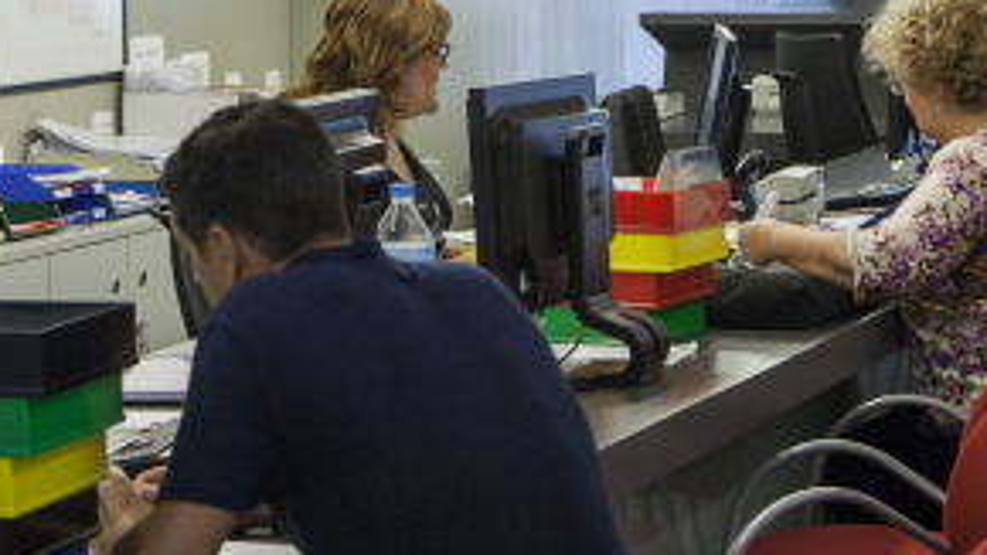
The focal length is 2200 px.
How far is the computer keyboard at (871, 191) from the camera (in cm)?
467.6
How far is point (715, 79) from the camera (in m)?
4.91
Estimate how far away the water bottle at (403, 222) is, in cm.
368.4
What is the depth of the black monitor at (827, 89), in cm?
595.3
